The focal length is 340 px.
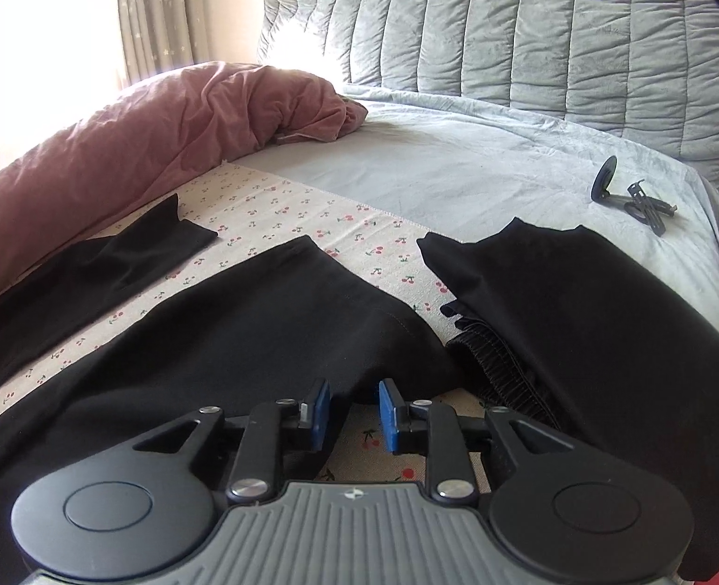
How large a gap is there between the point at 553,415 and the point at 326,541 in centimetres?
15.8

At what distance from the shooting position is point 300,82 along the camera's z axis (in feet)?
1.957

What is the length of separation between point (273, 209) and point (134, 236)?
0.582ft

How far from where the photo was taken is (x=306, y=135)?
61.8 cm

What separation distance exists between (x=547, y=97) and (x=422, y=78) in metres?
0.339

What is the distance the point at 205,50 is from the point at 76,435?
95.41 inches

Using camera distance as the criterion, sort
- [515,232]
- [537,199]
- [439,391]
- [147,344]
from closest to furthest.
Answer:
[439,391] → [147,344] → [515,232] → [537,199]

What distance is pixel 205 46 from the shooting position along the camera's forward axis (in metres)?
1.690

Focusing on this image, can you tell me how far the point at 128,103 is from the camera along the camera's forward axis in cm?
46.7

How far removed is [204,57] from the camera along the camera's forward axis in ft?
5.662

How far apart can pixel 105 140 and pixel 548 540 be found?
64.9cm

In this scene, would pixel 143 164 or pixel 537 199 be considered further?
pixel 143 164

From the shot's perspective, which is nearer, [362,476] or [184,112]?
[362,476]

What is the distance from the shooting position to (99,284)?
1.042 ft

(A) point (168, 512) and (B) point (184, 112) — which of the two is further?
(B) point (184, 112)

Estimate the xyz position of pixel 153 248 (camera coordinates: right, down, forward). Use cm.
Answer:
(-23.7, -5.3, 35.1)

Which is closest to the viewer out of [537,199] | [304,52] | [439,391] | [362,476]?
[362,476]

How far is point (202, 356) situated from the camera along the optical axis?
23.0 centimetres

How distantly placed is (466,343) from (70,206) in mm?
565

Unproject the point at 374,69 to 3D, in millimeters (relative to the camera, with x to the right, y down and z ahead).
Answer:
(47, -649, 867)

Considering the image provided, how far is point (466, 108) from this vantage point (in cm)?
71.3

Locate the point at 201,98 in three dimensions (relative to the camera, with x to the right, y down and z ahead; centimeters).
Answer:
(-28.9, -36.2, 52.7)

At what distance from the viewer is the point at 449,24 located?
0.653 metres
